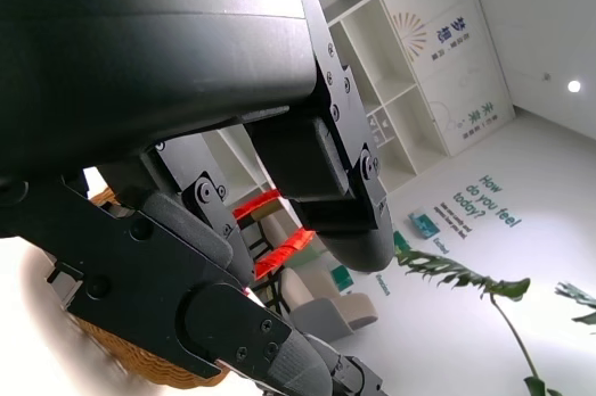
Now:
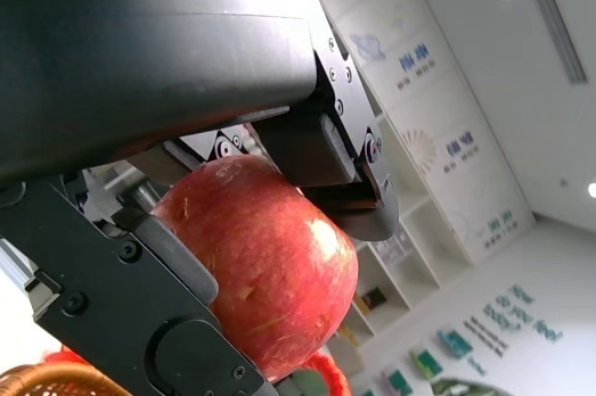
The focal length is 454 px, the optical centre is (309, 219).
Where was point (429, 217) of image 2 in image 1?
[412, 106]
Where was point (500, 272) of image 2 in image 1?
[474, 162]
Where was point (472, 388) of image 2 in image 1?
[432, 260]
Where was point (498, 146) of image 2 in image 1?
[489, 34]
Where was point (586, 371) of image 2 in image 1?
[535, 253]
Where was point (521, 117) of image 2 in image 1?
[516, 5]
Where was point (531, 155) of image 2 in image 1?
[520, 46]
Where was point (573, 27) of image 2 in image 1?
out of view
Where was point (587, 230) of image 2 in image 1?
[561, 126]
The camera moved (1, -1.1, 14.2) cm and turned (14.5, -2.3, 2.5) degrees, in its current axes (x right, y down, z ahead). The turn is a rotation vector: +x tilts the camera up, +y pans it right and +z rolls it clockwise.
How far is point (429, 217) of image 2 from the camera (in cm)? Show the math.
Same point in image 1: (412, 106)
Lens distortion: small
Corrected for the turn = (412, 106) rotated by (-14.5, 2.3, -2.5) degrees = (425, 218)
Shift in x = 425 - 429 = -4 px, too small to triangulate
Depth by eye ~ 407.6 cm
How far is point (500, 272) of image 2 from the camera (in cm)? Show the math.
Same point in image 1: (474, 162)
Lens distortion: small
Corrected for the turn = (474, 162) rotated by (-14.5, 2.3, -2.5) degrees = (495, 270)
Shift in x = 495 - 500 = -5 px, too small to triangulate
Depth by eye ~ 379.0 cm
